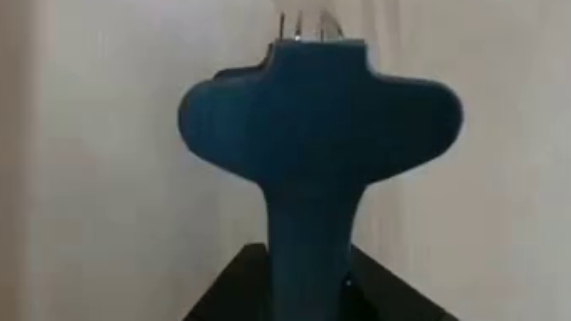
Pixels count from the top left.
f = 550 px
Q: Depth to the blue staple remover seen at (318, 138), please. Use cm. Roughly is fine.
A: 8 centimetres
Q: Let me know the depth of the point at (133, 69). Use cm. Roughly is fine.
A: 13 centimetres
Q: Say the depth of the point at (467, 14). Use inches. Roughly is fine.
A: 5 inches
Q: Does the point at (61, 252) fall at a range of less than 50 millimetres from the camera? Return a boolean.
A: false
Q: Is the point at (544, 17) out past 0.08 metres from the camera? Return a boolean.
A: true
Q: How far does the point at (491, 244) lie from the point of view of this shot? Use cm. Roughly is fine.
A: 13 centimetres
